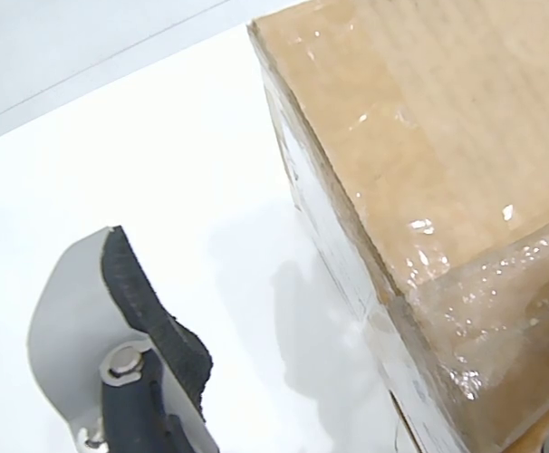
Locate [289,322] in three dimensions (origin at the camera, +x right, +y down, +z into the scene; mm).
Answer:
(9, 59, 266)

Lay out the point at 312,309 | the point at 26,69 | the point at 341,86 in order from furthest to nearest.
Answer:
the point at 26,69
the point at 312,309
the point at 341,86

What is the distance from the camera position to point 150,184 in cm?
30.4

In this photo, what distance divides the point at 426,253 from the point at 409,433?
177 mm

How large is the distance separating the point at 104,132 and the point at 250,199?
11.2 cm

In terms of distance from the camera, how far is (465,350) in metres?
0.101

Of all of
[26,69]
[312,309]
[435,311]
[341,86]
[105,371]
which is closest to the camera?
[105,371]

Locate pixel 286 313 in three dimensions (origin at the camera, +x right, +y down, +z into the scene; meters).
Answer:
(0.007, 0.053, 0.268)

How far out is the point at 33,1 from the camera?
3.974 feet

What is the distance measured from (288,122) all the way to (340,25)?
1.32 inches

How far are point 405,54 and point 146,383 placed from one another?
11.1 cm

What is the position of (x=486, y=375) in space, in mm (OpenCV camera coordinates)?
(52, 37, 99)

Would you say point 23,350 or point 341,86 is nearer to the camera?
point 341,86

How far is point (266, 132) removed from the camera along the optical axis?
0.304 m

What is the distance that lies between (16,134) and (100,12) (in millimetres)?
1002

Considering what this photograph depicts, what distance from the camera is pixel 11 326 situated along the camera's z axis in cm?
28.8

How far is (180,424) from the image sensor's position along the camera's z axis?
8.4cm

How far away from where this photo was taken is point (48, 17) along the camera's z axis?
1190 mm

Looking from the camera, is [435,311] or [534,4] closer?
[435,311]

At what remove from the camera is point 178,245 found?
29.0 cm

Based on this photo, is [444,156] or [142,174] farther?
[142,174]

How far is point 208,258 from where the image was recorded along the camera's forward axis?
28.5cm

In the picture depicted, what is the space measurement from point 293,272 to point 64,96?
3.361 ft
